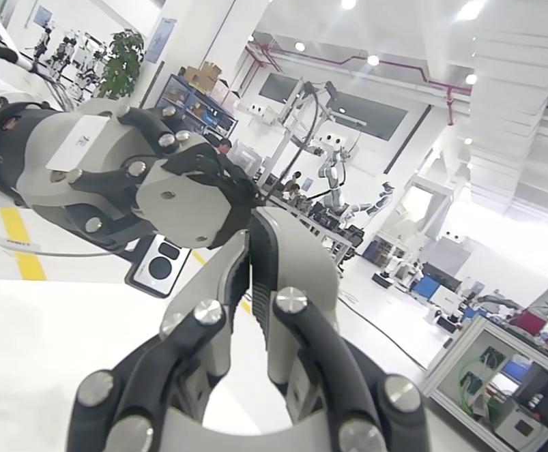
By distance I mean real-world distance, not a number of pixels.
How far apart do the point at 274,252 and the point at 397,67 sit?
24.393 ft

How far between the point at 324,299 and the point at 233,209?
66 mm

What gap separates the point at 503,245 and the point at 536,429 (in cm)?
484.3

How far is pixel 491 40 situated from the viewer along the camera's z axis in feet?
14.509

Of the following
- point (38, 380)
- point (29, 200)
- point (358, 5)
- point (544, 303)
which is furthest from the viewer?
point (358, 5)

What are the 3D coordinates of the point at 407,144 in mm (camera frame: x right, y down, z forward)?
(2752, -1689, 6608)

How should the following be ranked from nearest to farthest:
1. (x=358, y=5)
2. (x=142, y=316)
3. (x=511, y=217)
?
(x=142, y=316) < (x=358, y=5) < (x=511, y=217)

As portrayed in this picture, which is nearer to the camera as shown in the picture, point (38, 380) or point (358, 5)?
point (38, 380)

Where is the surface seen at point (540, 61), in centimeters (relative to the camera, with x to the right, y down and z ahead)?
(337.6, -210.3, 422.5)

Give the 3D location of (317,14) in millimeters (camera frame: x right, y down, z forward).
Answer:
(847, -4290, 6282)

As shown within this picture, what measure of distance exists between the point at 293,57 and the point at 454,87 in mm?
3433

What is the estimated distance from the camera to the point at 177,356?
0.229ft

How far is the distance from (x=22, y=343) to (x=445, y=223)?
7446 millimetres

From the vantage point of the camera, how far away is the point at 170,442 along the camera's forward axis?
55 millimetres

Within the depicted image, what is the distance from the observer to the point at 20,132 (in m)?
0.158

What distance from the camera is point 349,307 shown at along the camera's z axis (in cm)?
411.6

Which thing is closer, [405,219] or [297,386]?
[297,386]

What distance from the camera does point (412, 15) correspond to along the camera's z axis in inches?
210.68

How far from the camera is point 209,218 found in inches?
5.76

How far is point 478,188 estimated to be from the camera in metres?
6.768

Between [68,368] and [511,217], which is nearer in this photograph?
[68,368]

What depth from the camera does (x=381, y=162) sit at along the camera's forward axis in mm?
6552

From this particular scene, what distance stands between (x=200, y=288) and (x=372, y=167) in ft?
22.672
